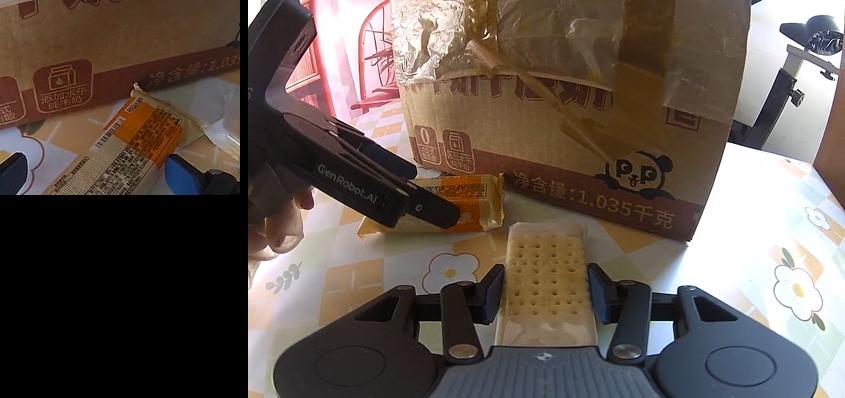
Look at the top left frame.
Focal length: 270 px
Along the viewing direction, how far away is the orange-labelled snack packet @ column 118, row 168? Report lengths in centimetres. 14.0 centimetres
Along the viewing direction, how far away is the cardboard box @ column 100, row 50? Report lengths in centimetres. 15.4 centimetres
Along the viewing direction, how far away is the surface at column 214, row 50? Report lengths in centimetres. 20.0 centimetres
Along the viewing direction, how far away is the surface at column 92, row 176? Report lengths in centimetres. 13.5 centimetres
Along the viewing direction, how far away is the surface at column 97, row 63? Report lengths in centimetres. 16.1 centimetres
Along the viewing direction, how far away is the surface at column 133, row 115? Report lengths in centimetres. 16.1 centimetres
